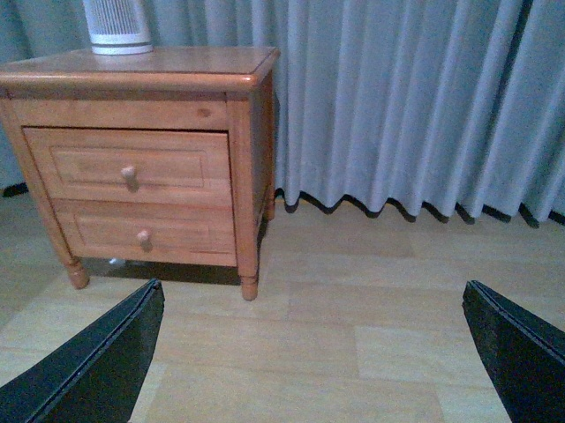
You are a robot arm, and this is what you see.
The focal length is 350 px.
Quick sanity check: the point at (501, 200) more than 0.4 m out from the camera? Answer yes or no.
Yes.
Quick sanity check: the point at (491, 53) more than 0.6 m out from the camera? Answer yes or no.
Yes.
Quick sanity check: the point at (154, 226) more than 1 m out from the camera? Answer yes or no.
No.
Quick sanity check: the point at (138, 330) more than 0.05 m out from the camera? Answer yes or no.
Yes.
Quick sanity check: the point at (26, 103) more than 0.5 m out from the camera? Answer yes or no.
Yes.
